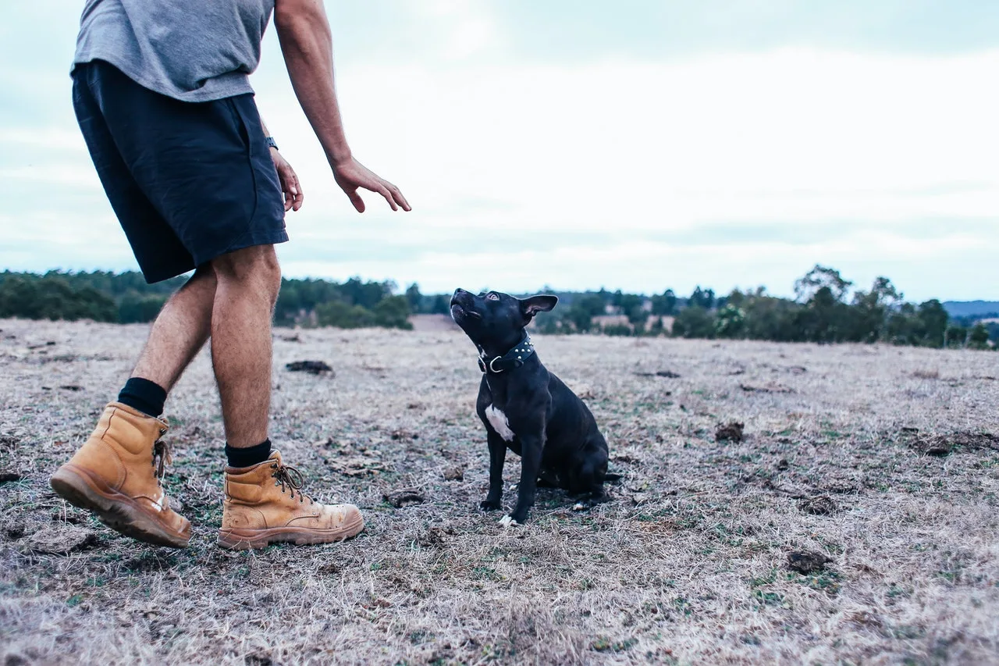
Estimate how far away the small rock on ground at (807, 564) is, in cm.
233.2
